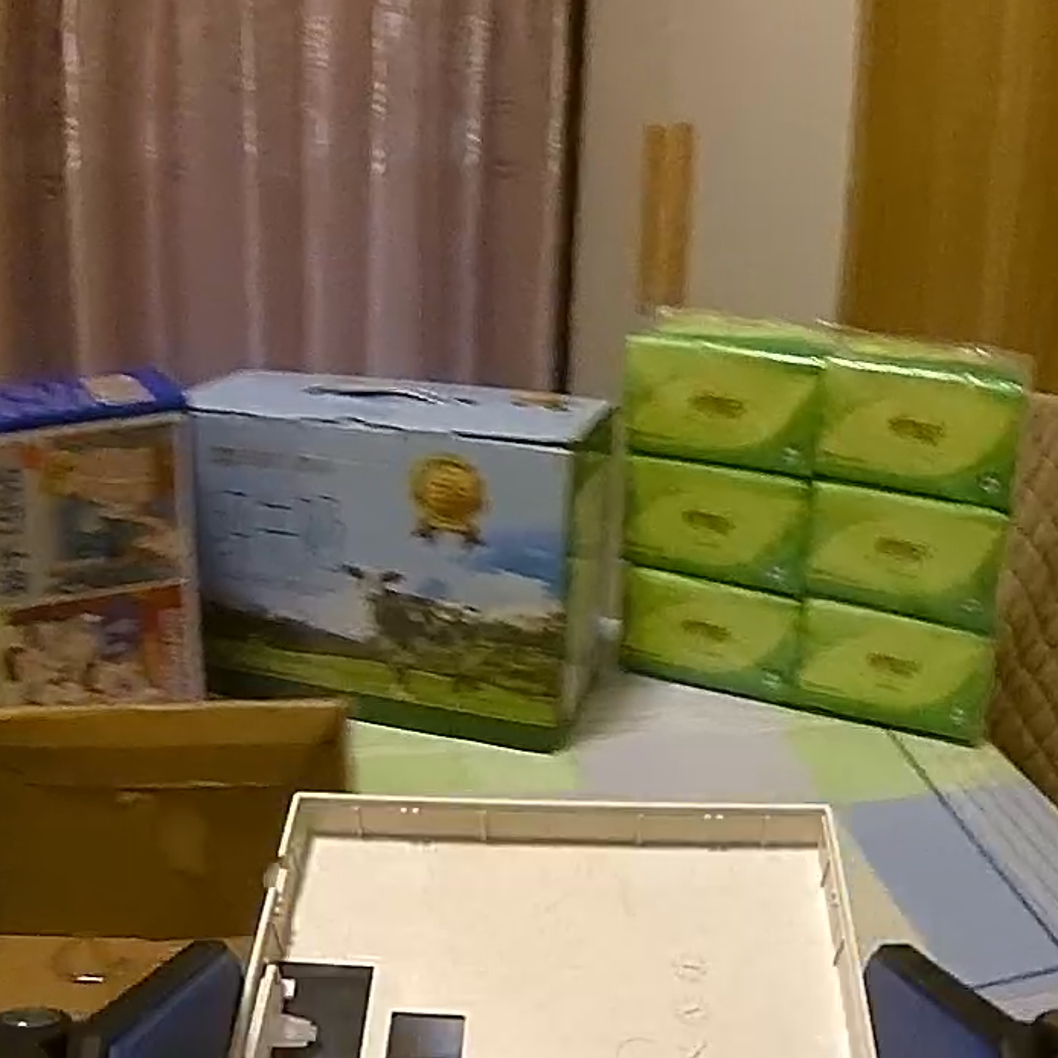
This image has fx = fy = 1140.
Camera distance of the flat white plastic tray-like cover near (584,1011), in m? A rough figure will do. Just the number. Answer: 0.15
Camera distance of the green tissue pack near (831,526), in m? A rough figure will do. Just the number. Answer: 0.72
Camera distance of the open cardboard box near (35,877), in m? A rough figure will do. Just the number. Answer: 0.50
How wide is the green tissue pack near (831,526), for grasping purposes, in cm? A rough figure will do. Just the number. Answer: 8
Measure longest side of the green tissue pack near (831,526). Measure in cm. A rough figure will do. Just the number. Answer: 13
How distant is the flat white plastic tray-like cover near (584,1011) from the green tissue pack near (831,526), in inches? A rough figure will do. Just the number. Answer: 24
